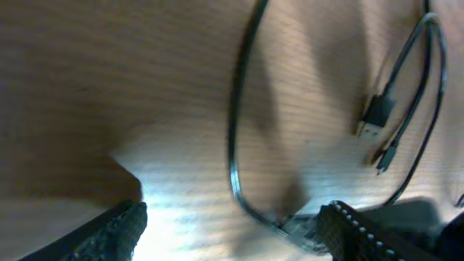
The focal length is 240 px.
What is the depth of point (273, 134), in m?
0.13
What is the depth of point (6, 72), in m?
0.07
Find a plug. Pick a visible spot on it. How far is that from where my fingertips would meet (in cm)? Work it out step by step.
Where the fingertips would meet: at (231, 214), depth ≈ 9.5 cm
Plug: at (375, 116), depth ≈ 17.0 cm
Ahead = object depth - fingertip depth = 17.0 - 9.5 = 7.5 cm
Right of the fingertips ≈ 10.4 cm
Down from the fingertips ≈ -4.4 cm
Straight-line distance = sqrt(ahead^2 + right^2 + down^2) = sqrt(7.5^2 + 10.4^2 + (-4.4)^2) = 13.6 cm
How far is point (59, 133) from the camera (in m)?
0.08
